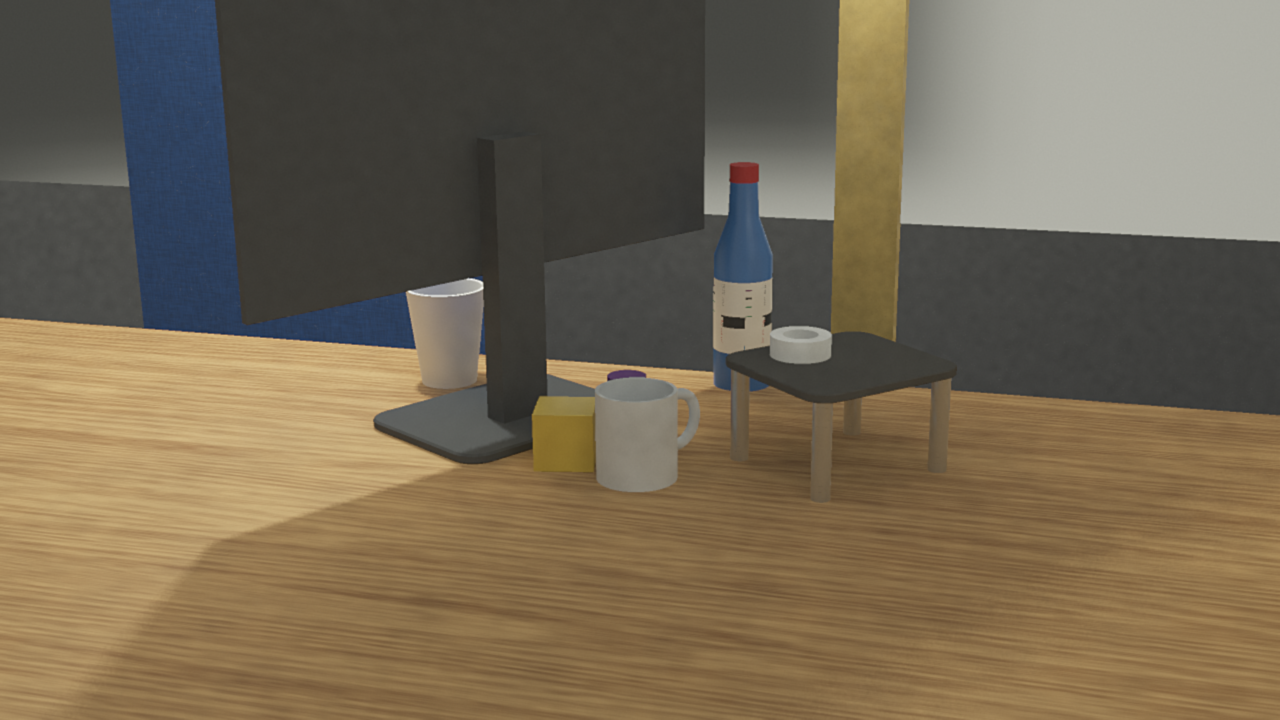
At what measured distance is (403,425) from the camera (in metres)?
1.462

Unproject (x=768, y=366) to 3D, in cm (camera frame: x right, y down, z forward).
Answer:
(11.2, 0.6, 133.8)

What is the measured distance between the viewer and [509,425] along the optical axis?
1.459 m

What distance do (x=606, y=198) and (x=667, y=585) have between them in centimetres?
51.8

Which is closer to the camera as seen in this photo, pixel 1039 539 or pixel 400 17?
pixel 1039 539

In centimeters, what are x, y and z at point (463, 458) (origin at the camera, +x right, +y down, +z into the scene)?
(-15.9, 8.9, 138.5)

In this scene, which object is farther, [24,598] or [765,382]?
[765,382]

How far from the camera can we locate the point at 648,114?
155.2 cm

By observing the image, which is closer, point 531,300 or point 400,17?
point 400,17

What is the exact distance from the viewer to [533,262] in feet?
4.755

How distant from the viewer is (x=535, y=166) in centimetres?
142.8

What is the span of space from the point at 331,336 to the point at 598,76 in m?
1.976

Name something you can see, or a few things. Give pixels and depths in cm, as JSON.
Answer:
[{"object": "monitor", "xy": [456, 167], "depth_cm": 139.7}, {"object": "bottle", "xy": [741, 277], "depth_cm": 155.2}]

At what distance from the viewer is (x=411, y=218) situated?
1374 mm

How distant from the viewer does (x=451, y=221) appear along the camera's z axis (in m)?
1.406

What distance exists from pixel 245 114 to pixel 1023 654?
729 millimetres

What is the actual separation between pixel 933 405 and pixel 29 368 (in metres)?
0.990

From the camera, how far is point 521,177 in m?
1.419
